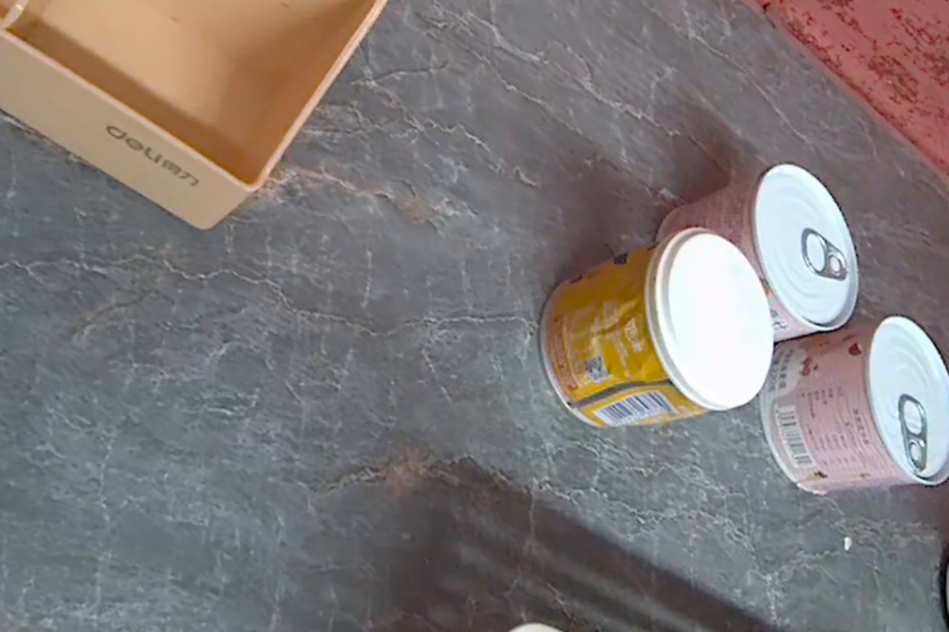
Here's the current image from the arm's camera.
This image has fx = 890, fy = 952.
object length the yellow can near column 655, row 331	9.2 cm
the yellow can near column 655, row 331 to the pink can near column 858, row 403 dist	15.0 cm
the yellow can near column 655, row 331-the pink can near column 858, row 403 closer to camera	the yellow can
the yellow can near column 655, row 331 physical width	6.4 cm
